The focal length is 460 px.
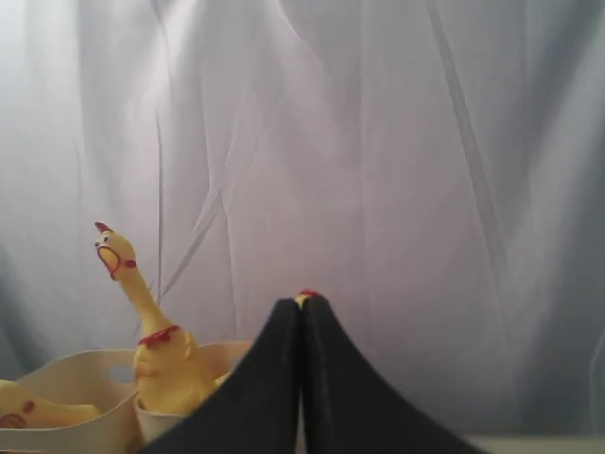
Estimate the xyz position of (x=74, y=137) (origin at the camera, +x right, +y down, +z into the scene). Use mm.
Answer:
(-443, -136, 919)

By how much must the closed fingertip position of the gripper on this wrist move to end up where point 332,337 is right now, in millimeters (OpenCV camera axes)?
(7, -6, -26)

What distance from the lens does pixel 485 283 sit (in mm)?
768

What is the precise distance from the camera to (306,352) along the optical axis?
0.09 m

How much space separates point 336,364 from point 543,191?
2.483 feet

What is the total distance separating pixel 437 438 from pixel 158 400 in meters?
0.55

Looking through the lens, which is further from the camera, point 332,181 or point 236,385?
point 332,181

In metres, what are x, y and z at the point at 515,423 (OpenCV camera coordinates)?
(0.352, 0.354, 0.770)

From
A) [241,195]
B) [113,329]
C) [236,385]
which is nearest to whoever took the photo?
[236,385]

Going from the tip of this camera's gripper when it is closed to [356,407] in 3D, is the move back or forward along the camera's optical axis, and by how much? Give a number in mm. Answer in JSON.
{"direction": "back", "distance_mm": 50}

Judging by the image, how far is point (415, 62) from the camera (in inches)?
30.48

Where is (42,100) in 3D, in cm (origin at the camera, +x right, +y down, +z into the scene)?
(-51.5, -21.2, 93.7)

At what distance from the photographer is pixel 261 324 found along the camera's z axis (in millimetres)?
860

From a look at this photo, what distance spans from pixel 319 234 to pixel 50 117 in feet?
1.92

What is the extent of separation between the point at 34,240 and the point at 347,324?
2.142 ft

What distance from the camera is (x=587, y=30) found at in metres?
0.70

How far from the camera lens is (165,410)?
1.741ft

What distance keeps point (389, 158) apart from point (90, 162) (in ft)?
1.88

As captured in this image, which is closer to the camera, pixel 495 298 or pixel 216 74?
pixel 495 298

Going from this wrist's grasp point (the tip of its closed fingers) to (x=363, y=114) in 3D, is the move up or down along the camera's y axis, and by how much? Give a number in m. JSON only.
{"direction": "up", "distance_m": 0.190}

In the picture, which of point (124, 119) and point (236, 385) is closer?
point (236, 385)

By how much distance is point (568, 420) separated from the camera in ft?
2.46

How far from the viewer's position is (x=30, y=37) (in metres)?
0.94

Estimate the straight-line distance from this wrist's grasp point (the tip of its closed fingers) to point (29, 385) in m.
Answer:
0.68

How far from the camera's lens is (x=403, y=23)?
776 millimetres

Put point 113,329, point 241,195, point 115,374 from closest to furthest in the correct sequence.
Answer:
point 115,374, point 241,195, point 113,329

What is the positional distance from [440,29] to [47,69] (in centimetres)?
75.0
